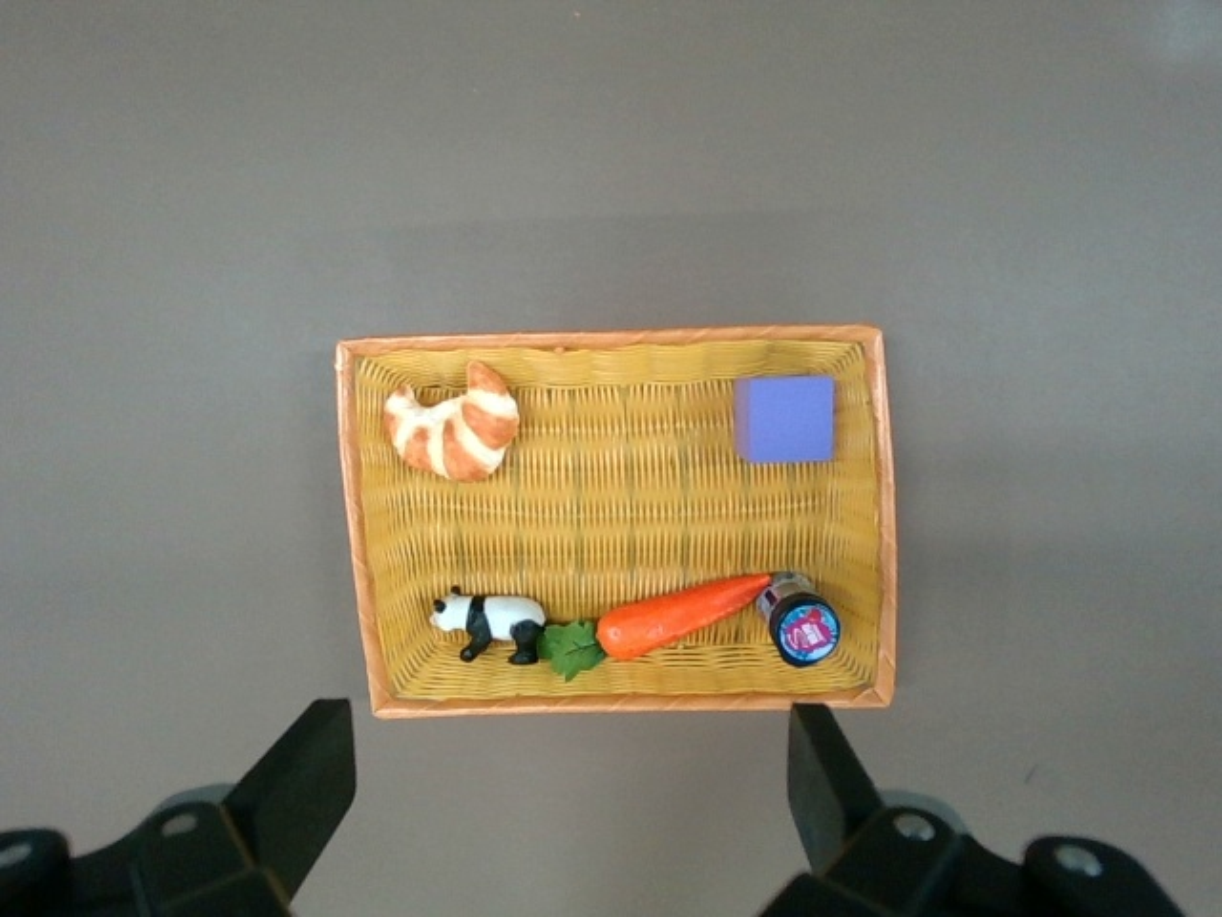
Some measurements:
> Can you estimate how wide the basket seen at (621,497) actually is? Reply in plain English.
Around 277 millimetres, I'd say.
> Tell me how long the basket seen at (621,497) is, end to end. Reply in plain English.
Around 396 millimetres, longest side.
> How far does the basket seen at (621,497) lie from the point of view of this shot? Reply in plain English.
It's about 598 millimetres away.
> Depth to the croissant-like pastry seen at (455,438), please. Reply in plain English.
Somewhere near 547 millimetres.
> how far the croissant-like pastry seen at (455,438) from the basket seen at (621,497)
Reply in plain English.
Estimated: 141 millimetres.
